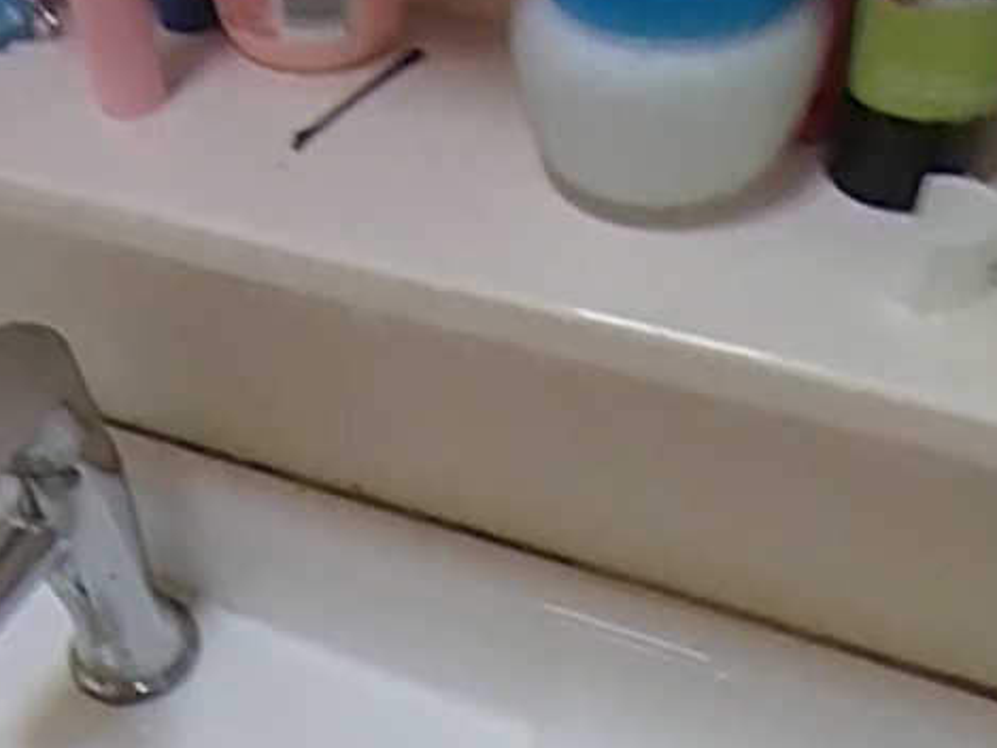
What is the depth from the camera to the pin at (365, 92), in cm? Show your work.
Edges: (290, 147), (423, 48)
Actual size across the view ≈ 4.1 cm
Apparent size = √((423 - 290)² + (147 - 48)²) = 166 px
Focal length ≈ 1250 px
Distance from the camera = focal length × actual size / apparent size = 1250 × 4.1 / 166 = 30.9 cm
